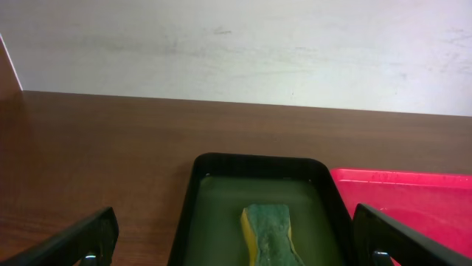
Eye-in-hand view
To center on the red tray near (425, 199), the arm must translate right.
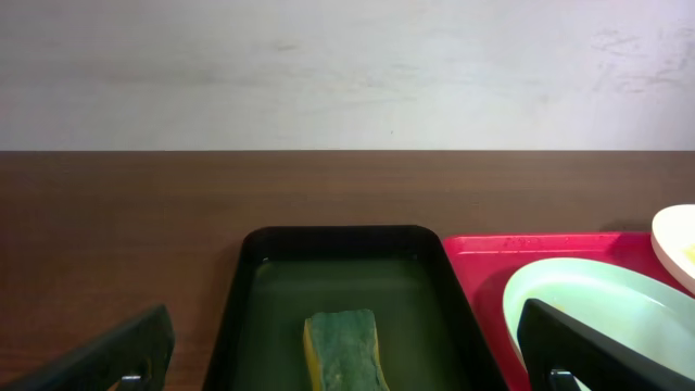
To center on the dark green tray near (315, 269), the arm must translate left.
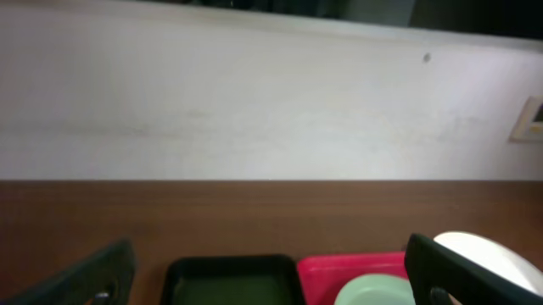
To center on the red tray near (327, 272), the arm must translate right.
